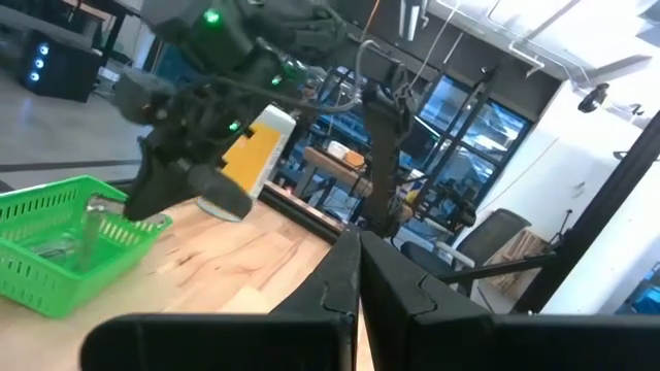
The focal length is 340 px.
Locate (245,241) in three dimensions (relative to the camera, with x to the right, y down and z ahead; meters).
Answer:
(-0.147, 0.090, 0.571)

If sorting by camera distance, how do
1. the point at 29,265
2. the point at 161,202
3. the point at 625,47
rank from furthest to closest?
the point at 625,47 → the point at 161,202 → the point at 29,265

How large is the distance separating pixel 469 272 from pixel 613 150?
3.856m

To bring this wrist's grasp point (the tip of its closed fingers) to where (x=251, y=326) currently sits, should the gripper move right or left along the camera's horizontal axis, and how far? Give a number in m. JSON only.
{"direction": "left", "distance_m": 0.018}

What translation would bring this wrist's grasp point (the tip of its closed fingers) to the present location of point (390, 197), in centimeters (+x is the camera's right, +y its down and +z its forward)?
(10.9, -0.2, 57.7)

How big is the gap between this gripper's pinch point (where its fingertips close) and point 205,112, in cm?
23.6

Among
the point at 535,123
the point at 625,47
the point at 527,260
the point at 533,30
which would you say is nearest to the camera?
the point at 527,260

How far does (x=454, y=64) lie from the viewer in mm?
3769

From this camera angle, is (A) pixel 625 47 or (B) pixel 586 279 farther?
(B) pixel 586 279

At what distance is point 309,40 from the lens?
31.6 cm

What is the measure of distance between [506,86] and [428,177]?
7.676ft

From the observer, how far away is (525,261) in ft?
2.262

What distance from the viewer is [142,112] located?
0.261 metres

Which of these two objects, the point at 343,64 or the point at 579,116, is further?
the point at 579,116

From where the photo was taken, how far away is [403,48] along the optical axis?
383.5 cm

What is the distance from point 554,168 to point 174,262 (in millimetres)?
4111

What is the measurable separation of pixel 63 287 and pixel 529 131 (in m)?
4.176

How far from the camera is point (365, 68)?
0.442m

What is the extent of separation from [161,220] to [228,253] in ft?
0.443

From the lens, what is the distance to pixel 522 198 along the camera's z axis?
364.9 cm

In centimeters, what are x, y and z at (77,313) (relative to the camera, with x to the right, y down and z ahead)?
(-22.2, 10.9, 28.9)

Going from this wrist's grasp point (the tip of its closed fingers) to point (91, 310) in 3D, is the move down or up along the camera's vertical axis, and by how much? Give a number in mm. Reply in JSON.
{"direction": "down", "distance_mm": 91}

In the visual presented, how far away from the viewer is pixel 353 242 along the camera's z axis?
9.5cm

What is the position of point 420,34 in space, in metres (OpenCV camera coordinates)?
(1.005, -1.765, 3.798)

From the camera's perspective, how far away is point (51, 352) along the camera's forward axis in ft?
0.819

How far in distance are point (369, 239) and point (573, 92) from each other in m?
4.397

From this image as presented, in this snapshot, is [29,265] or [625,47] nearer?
[29,265]
